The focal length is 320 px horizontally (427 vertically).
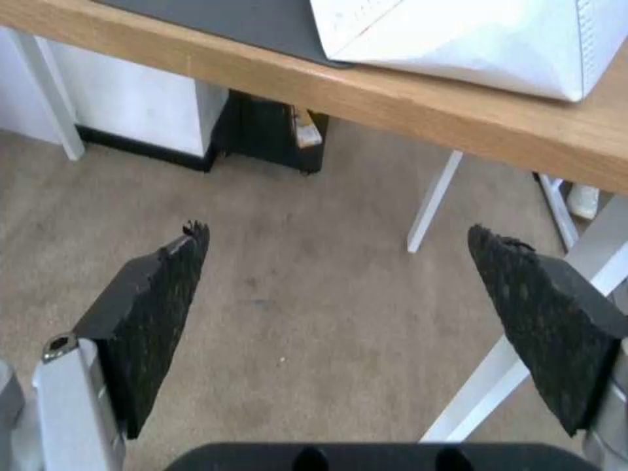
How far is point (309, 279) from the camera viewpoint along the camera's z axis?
109.4cm

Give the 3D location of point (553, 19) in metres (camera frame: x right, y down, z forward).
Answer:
(0.143, -0.098, 0.189)

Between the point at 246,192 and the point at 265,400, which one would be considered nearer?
the point at 265,400

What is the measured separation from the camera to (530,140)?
0.19 meters

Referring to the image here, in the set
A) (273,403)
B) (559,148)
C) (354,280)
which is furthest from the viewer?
(354,280)

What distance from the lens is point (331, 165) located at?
4.467 ft

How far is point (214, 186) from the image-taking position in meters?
1.21

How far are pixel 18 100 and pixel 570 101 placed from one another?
4.980 feet

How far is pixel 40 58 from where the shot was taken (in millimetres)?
987

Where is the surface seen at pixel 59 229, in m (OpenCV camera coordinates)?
(-0.832, -0.015, 1.028)

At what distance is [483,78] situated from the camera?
20.7 centimetres

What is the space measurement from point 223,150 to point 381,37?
3.690ft

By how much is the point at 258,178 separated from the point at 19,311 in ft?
2.58

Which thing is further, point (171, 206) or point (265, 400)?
point (171, 206)

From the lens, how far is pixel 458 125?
198 millimetres

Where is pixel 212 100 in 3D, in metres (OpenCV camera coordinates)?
(-0.381, -0.380, 1.185)

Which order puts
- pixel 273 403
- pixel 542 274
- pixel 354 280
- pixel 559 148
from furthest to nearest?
pixel 354 280 → pixel 273 403 → pixel 559 148 → pixel 542 274

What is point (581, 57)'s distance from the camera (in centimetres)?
20.3

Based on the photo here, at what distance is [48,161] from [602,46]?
148.9 cm

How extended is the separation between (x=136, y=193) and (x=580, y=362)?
4.202 feet

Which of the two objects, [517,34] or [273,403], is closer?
[517,34]

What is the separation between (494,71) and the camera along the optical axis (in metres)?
0.20
